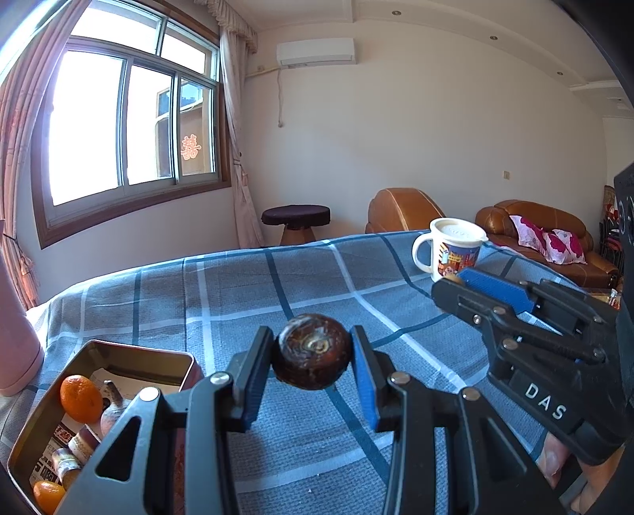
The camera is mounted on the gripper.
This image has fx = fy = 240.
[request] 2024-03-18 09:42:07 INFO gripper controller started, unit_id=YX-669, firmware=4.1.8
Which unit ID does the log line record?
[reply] The log line records the unit ID YX-669.
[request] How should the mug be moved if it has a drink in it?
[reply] Keep it upright and move slowly.
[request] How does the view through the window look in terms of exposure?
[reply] Mostly overexposed and washed out white.
[request] To pick up the dark brown round fruit seen at 312,363, how wide is it across in millimetres? Just the number.
[reply] 36
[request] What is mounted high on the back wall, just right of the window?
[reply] It is a white air conditioner unit.
